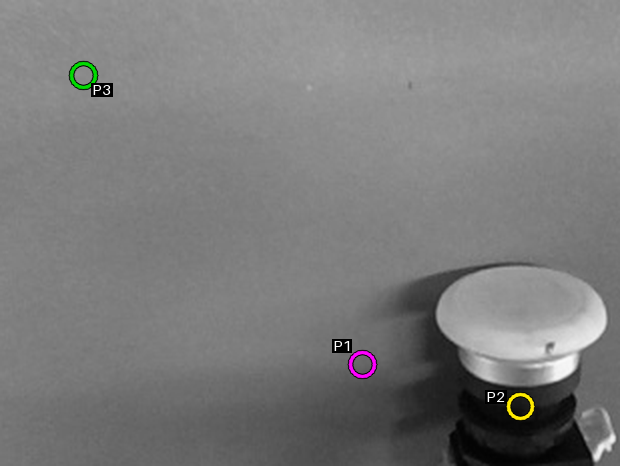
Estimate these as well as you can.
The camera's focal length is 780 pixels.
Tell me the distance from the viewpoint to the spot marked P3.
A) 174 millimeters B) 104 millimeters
A
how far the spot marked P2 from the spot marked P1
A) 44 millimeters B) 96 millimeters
A
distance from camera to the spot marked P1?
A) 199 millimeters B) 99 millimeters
A
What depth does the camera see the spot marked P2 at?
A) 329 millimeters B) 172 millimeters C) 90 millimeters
B
